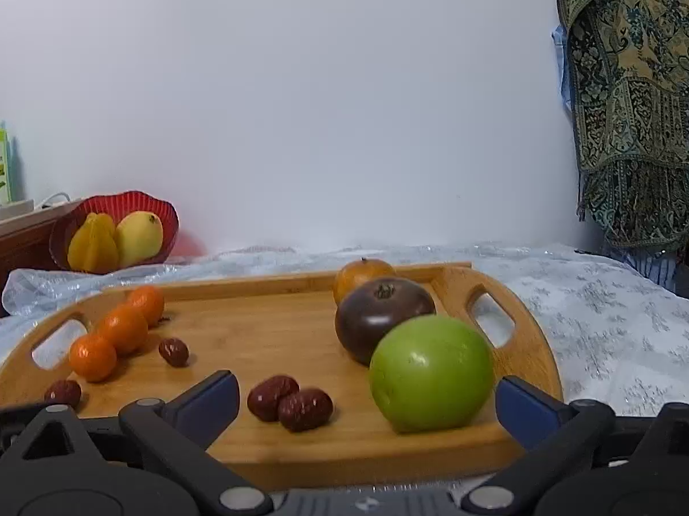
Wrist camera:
To touch the green apple, would the camera have to travel farther than the dark purple fruit at [378, 304] is from it? Answer: no
Starting at the camera, which would the arm touch after the shorter straight move, the dark purple fruit at [378, 304] or the green apple? Answer: the green apple
